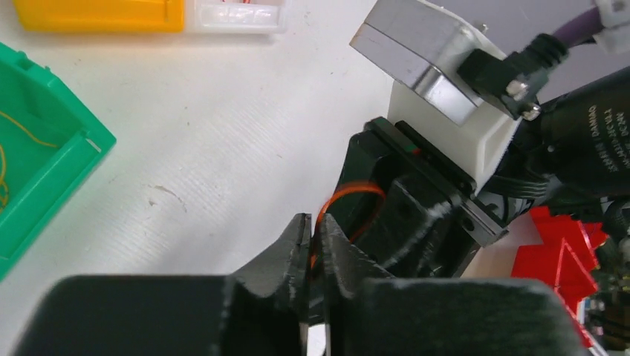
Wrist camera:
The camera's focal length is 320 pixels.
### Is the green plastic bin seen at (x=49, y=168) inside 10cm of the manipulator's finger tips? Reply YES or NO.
NO

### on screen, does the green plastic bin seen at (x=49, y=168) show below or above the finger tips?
above

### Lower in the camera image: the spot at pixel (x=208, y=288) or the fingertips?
the spot at pixel (x=208, y=288)

